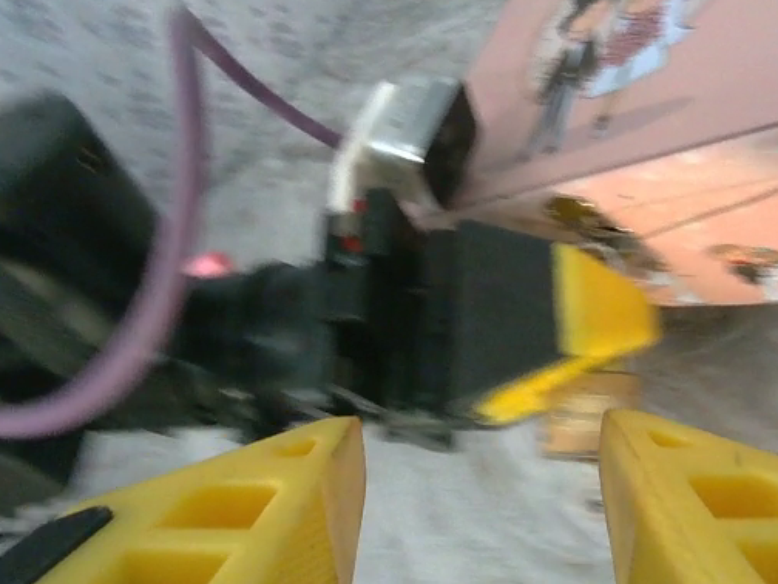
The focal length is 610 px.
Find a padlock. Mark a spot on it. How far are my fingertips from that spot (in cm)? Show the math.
Where the fingertips would meet: pixel (482, 443), depth ≈ 9.3 cm
Padlock: pixel (585, 421), depth ≈ 17.9 cm
Ahead = object depth - fingertip depth = 17.9 - 9.3 = 8.6 cm
Right of the fingertips ≈ 3.2 cm
Down from the fingertips ≈ 2.6 cm
Straight-line distance = sqrt(ahead^2 + right^2 + down^2) = sqrt(8.6^2 + 3.2^2 + 2.6^2) = 9.5 cm
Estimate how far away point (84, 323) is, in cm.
16.6
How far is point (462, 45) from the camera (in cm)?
54.6
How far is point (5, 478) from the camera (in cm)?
18.9
